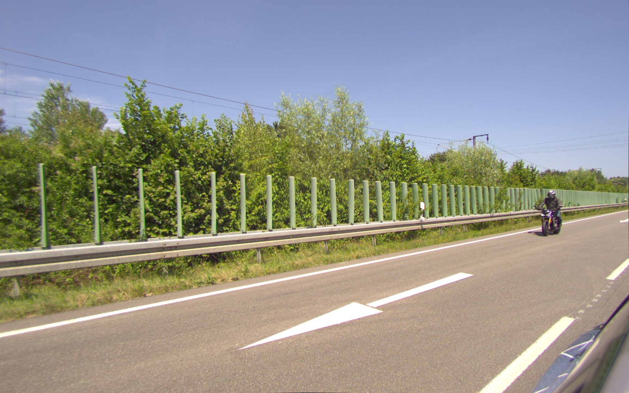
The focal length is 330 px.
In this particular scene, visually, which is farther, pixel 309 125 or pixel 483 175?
pixel 483 175

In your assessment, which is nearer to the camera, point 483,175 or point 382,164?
point 382,164

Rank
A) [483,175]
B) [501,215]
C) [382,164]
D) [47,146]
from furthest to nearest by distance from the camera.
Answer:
[483,175]
[501,215]
[382,164]
[47,146]

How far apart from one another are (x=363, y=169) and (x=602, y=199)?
32.7 m

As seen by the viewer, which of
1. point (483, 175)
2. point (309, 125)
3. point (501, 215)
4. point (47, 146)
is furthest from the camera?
point (483, 175)

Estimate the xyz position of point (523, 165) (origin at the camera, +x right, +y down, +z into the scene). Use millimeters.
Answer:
(17277, -2101, 26322)

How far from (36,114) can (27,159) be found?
3840 cm

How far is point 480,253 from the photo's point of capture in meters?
8.41

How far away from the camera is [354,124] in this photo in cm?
1321

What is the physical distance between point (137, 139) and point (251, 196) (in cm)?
322

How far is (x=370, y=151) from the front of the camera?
14613mm

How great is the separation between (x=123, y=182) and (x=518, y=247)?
420 inches

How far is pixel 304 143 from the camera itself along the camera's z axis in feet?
48.8

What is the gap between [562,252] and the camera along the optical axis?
28.1 feet

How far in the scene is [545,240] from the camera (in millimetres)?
10885

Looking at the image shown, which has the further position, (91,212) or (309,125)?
(309,125)

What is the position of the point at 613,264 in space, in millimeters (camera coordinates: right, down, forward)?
(6584, 1509, 7066)

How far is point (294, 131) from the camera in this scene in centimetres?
1328

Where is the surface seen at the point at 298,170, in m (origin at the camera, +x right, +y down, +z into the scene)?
(-0.49, -0.87, 13.22)

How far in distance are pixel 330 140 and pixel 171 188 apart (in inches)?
261

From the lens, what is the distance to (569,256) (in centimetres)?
807

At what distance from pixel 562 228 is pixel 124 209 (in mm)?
17329

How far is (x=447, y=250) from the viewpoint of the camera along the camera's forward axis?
8.86m
